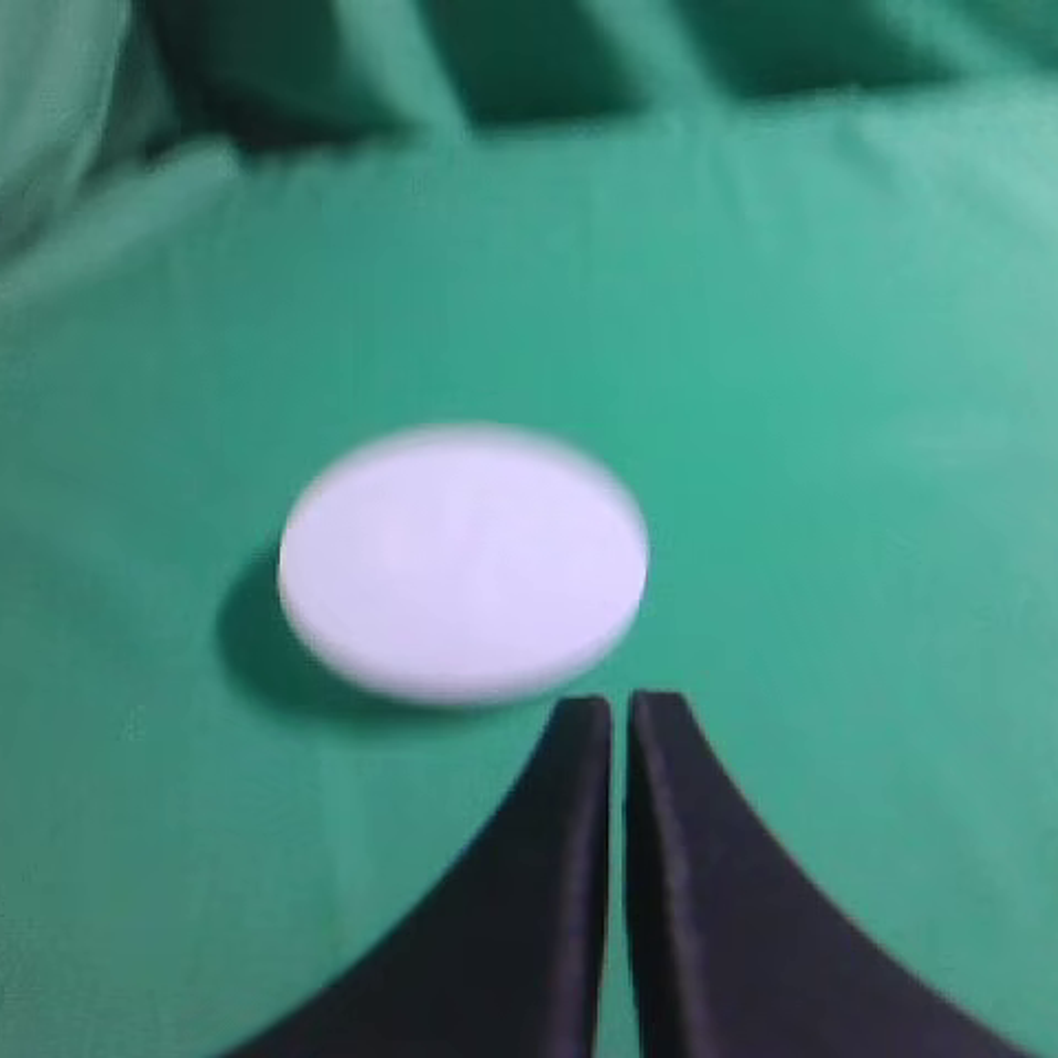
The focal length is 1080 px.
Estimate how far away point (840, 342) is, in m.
0.462
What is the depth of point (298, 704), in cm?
31.3
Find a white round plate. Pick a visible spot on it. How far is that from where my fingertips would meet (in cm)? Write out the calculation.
Where the fingertips would meet: pixel (624, 776), depth ≈ 12.0 cm
White round plate: pixel (463, 563), depth ≈ 35.0 cm
Forward = object depth - fingertip depth = 35.0 - 12.0 = 23.0 cm
Right of the fingertips ≈ -4.8 cm
Down from the fingertips ≈ -0.8 cm
Total distance = √(forward² + right² + down²) = √(23.0² + (-4.8)² + (-0.8)²) = 23.5 cm
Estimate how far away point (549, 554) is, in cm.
35.5
